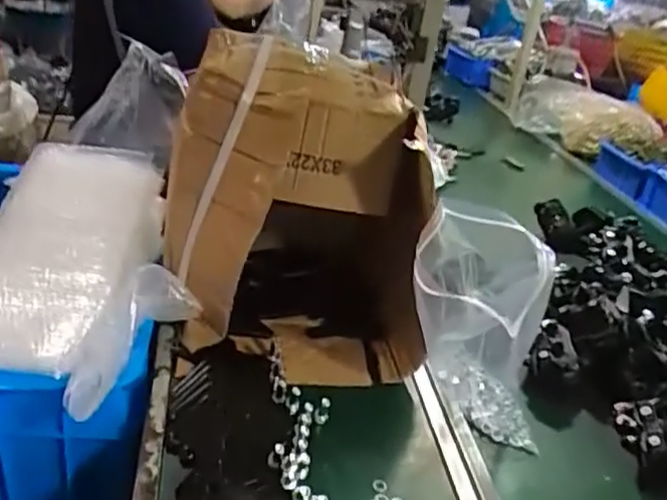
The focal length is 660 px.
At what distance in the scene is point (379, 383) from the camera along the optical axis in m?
0.748

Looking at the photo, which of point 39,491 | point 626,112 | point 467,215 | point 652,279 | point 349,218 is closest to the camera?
point 467,215

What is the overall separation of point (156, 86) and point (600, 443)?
0.650 m

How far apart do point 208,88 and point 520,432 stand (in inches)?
19.33

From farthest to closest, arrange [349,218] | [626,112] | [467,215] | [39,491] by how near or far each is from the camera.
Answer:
[626,112], [349,218], [39,491], [467,215]

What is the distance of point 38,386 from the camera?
2.050ft

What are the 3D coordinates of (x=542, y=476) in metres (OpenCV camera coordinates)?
(0.208, 0.225, 0.658)

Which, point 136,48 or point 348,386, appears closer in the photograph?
point 348,386

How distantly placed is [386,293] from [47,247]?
0.419m

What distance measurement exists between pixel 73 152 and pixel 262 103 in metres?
0.283

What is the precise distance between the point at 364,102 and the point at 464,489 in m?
0.430

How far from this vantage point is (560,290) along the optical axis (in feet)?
3.234

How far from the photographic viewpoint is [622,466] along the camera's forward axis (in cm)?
67.6

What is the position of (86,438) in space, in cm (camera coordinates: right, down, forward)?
(-25.3, 19.3, 68.0)

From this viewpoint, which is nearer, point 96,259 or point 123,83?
point 96,259

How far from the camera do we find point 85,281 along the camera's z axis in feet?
2.316

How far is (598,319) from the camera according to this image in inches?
32.63

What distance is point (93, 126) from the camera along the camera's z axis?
100.7cm

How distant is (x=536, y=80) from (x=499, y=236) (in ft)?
5.529

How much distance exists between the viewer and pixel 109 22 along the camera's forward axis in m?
1.036

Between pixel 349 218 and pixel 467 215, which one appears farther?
pixel 349 218

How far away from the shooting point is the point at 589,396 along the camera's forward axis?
77.3cm

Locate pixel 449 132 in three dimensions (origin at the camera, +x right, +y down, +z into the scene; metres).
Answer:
(0.366, -0.372, 2.089)
